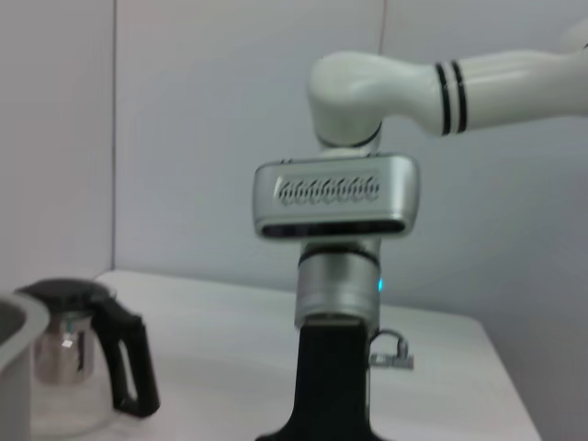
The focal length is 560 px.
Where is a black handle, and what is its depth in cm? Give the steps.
Pixel: (115, 325)
Endpoints: (111, 298), (142, 417)
Apparent size = √((142 − 111)² + (417 − 298)²) = 123 px
Physical size ≈ 10.5 cm
Depth = focal length × physical size / apparent size = 560 × 10.5 / 123 = 47.8 cm
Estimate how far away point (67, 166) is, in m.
0.736
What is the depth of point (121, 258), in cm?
89.0
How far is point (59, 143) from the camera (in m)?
0.710
